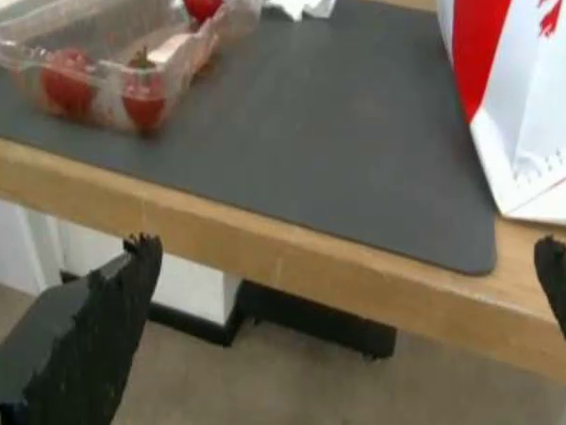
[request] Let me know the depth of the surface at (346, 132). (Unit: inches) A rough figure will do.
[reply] approximately 11 inches
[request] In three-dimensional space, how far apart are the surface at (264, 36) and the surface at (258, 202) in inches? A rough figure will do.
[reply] approximately 8 inches
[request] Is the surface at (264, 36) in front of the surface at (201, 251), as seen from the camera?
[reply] no
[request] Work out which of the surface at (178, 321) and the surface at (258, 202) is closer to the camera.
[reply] the surface at (258, 202)
